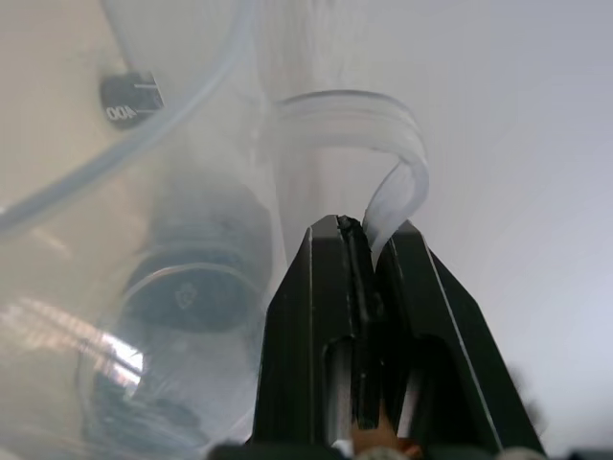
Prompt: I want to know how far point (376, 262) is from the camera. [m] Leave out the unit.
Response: 0.071

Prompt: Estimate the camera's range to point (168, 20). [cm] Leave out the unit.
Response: 16.4

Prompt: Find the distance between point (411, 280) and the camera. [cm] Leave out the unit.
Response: 6.4

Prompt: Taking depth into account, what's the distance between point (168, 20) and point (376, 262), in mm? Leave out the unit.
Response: 154

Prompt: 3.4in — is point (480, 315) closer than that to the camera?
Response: yes

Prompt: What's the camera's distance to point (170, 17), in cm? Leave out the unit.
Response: 16.4

